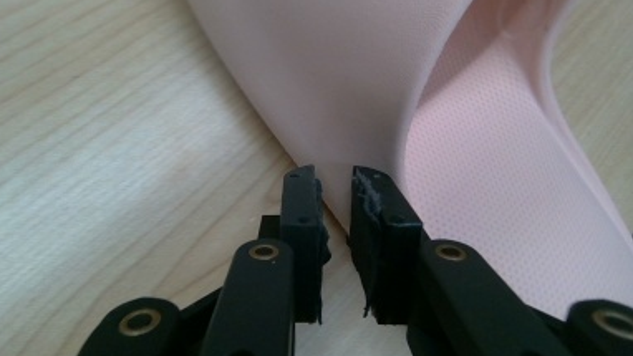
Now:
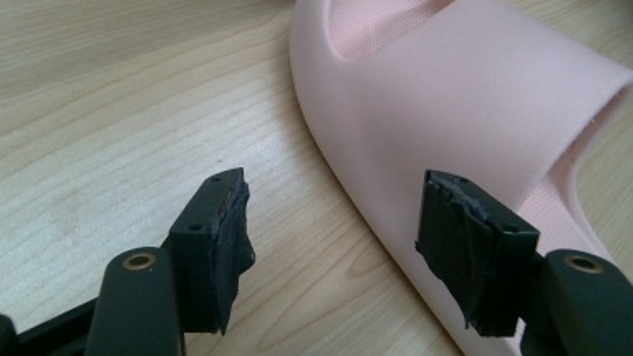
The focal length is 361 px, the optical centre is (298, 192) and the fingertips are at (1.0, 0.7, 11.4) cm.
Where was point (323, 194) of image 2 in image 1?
[225, 106]
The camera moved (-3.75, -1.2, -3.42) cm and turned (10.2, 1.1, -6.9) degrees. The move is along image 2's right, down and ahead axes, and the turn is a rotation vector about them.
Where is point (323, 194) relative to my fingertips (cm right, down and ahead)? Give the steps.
In image 1: (225, 106)
Lens distortion: small
Without the rotation = (225, 106) rotated by (-10.2, -1.1, 6.9) degrees = (227, 163)
Shift in x = 227 − 323 = -96 px
Pixels from centre = 227 − 298 = -71 px
Depth = (focal length × move right − pixels from centre × move ahead) ÷ shift = (361 × (-3.75) − (-71) × (-3.42)) ÷ (-96) = (-1353.75 − 242.82) ÷ (-96) = -1596.57 ÷ (-96) = 16.6 cm
Right of the camera = (x − centre x) × depth ÷ focal length = (323 − 298) × 16.6 ÷ 361 = 1.1 cm
Down from the camera = (y − centre y) × depth ÷ focal length = (194 − 192) × 16.6 ÷ 361 = 0.1 cm
Offset = (right, down, depth) − fingertips = (1.1, 0.1, 16.6) − (1.0, 0.7, 11.4) = (0.1, -0.6, 5.2) cm
Between the fingers? no
